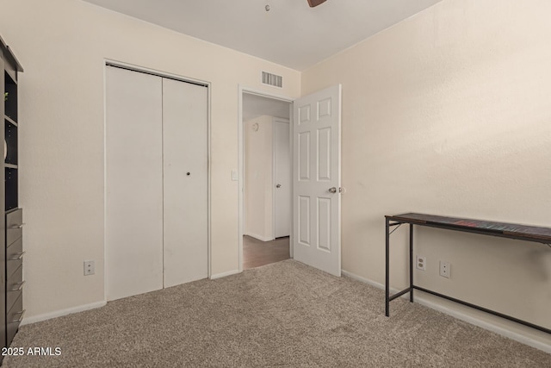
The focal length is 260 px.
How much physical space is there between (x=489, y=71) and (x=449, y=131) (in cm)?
45

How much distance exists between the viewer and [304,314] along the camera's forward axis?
2.04 metres

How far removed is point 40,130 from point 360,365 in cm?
266

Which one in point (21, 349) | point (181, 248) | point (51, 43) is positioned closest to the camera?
point (21, 349)

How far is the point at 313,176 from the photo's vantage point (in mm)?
3133

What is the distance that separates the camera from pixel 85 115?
211 centimetres

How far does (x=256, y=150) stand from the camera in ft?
16.7

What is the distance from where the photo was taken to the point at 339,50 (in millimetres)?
2877

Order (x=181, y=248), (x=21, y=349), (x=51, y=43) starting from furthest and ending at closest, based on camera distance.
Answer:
(x=181, y=248) > (x=51, y=43) > (x=21, y=349)

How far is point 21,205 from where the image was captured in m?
1.88

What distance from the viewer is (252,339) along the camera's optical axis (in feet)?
5.69

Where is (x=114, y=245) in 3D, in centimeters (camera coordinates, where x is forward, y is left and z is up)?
(229, 139, -53)

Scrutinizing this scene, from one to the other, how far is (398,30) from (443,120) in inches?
37.2

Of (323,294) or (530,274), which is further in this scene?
(323,294)

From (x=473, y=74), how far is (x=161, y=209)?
9.13 feet

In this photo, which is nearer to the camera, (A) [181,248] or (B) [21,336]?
(B) [21,336]

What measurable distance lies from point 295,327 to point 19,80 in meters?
2.63

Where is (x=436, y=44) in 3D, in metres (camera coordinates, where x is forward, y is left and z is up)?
(2.10, -1.28, 1.11)

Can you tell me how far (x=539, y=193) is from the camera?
1.65m

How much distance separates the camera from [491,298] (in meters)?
1.84

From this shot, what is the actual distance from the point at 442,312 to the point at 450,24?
7.28ft

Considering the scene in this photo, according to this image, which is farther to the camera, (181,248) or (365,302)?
(181,248)

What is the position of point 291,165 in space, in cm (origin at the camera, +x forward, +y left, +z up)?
(349, -21, 24)
